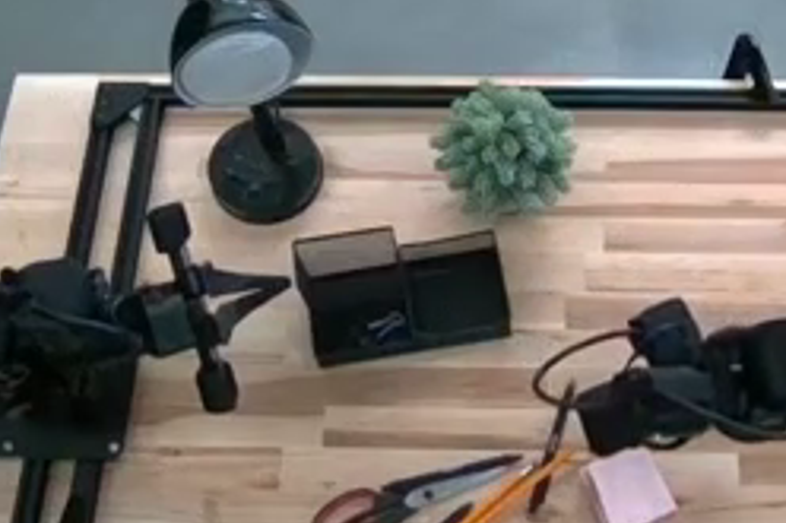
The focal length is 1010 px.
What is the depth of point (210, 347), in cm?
88.4
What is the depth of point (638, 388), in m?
0.807
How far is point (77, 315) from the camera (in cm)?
79.0
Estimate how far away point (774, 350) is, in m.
0.775
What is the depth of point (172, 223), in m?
0.856
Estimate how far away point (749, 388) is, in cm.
78.6
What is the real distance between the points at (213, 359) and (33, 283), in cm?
17.2
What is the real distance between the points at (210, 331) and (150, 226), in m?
0.104
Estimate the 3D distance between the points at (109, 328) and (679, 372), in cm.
47.9
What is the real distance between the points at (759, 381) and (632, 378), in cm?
10.0
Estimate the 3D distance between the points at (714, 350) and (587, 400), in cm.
13.4
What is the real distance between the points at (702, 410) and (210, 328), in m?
0.425
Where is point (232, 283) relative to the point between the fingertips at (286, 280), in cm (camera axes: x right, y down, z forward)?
-4.2, 0.2, -2.5
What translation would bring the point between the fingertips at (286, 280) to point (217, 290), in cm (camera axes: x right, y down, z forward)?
-5.3, 0.7, -3.7
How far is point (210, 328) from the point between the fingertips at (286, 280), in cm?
7.9
